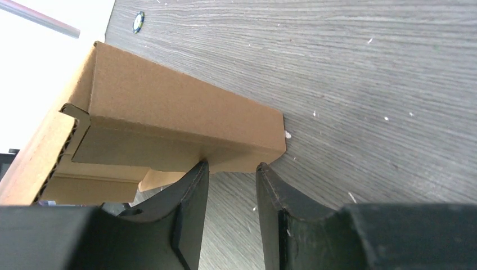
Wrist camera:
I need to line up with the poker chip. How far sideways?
Left: 0.168 metres.
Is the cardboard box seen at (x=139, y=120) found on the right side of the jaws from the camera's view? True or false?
False.
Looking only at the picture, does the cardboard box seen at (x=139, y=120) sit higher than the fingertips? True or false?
True.
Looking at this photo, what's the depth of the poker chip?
0.433 metres.
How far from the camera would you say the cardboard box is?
0.099 metres.
